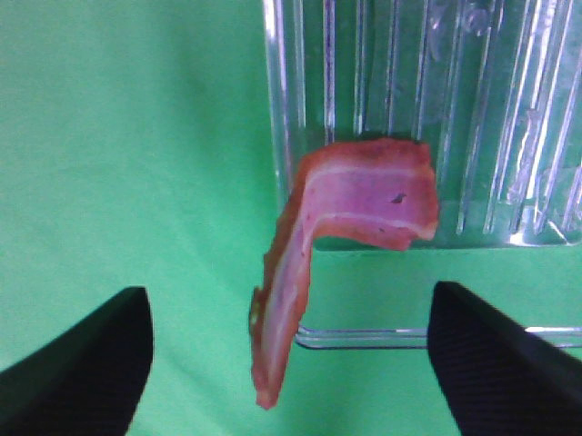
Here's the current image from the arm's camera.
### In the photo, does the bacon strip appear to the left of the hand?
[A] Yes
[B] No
B

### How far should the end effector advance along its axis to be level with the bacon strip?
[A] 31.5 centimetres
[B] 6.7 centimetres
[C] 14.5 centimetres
B

